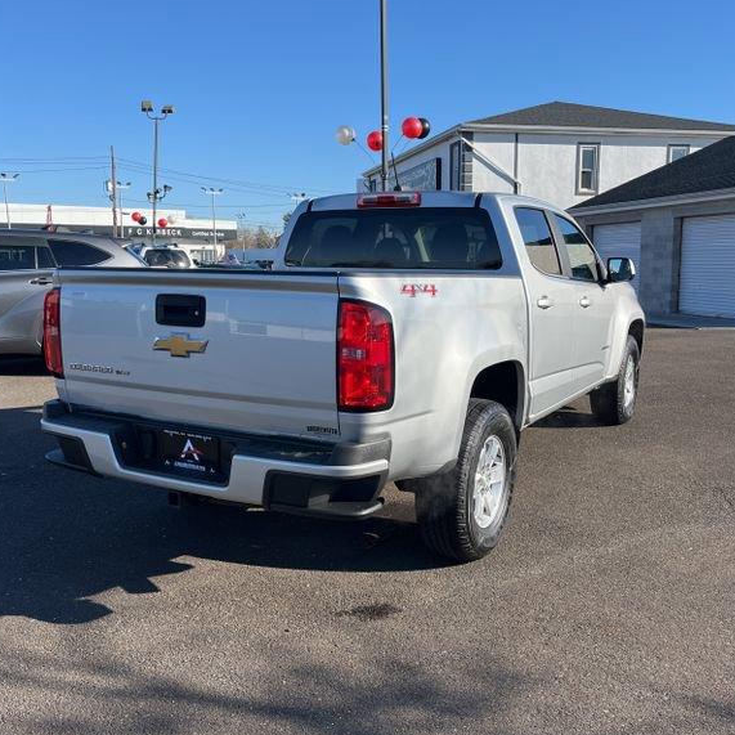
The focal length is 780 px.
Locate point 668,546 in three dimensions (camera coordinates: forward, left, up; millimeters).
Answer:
(4331, -1670, -992)

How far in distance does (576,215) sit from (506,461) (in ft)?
69.5

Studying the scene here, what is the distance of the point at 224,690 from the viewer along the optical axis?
116 inches

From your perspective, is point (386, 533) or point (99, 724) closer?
point (99, 724)

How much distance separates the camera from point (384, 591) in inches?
150

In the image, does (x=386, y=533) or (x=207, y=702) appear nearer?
(x=207, y=702)

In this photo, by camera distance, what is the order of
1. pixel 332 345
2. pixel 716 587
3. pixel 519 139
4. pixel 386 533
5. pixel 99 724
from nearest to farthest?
1. pixel 99 724
2. pixel 332 345
3. pixel 716 587
4. pixel 386 533
5. pixel 519 139

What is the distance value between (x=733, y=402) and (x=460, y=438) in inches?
230

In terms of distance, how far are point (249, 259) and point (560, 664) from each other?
38679 millimetres

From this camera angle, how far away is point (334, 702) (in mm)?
2876

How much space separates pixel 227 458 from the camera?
3.55 metres

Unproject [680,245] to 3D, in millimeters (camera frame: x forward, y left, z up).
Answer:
(20350, -8153, 3187)

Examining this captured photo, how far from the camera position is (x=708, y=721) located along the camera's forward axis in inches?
108

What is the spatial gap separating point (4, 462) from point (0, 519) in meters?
1.34

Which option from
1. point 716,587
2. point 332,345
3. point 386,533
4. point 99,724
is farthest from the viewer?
point 386,533

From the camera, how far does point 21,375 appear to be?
9863 millimetres

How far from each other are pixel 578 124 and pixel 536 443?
25.5 m

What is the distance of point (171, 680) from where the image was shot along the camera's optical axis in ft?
9.89

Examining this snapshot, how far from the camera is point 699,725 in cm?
272

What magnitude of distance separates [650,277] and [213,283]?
1986 centimetres

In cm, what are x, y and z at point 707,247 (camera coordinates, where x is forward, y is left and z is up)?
(1938, -844, 297)

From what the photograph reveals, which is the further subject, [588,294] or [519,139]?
[519,139]

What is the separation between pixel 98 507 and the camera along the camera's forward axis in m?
4.92
